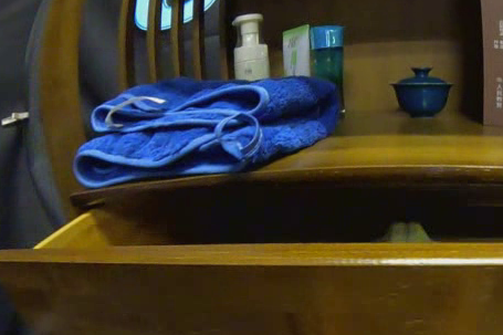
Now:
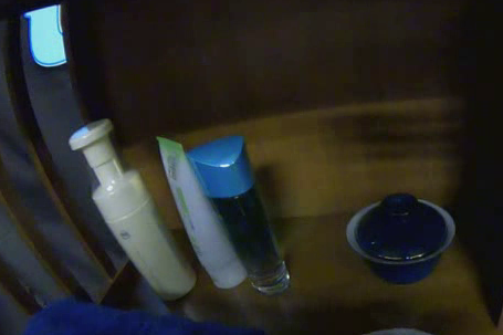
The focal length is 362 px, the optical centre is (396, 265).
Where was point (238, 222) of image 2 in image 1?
[326, 66]
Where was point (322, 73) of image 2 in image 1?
[381, 23]
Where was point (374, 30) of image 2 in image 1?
[411, 3]
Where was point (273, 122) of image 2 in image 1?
[347, 48]
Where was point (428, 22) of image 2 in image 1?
[440, 1]
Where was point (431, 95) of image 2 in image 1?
[441, 38]
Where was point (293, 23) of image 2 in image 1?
out of view
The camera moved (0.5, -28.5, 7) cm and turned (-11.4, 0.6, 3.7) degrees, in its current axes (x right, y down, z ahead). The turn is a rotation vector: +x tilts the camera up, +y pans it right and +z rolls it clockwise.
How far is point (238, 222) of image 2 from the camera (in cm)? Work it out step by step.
Match in image 1: (326, 66)
Lens distortion: too large to triangulate
Estimated depth ~ 22.1 cm
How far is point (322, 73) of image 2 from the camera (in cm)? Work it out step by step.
Match in image 1: (381, 23)
Lens distortion: too large to triangulate
Estimated depth ~ 24.3 cm
